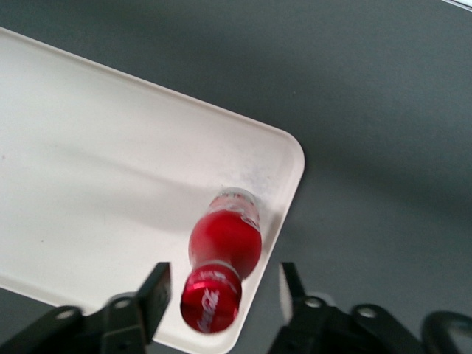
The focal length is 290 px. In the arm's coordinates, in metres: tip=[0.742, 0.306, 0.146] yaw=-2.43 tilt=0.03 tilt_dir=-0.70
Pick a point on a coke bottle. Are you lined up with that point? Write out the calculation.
Coke bottle: at (224, 254)
Going straight down, the gripper lands at: (221, 274)
Offset right in the picture ≈ 0.000 m
Offset up in the picture ≈ 0.006 m
Picture right, in the arm's axes = (cos(yaw), sin(yaw)) = (cos(-2.43), sin(-2.43)) = (-0.757, -0.653)
Picture up, in the arm's axes = (-sin(yaw), cos(yaw)) = (0.653, -0.757)
Move = offset right × picture right + offset up × picture up = 0.000 × (-0.757, -0.653) + 0.006 × (0.653, -0.757) = (0.004, -0.005) m
Target = tip + move = (0.742, 0.306) + (0.004, -0.005) = (0.746, 0.301) m
Distance to move = √(0.004² + (-0.005)²) = 0.006 m
Lined up (within 0.02 m)? 0.006 < 0.02, so yes
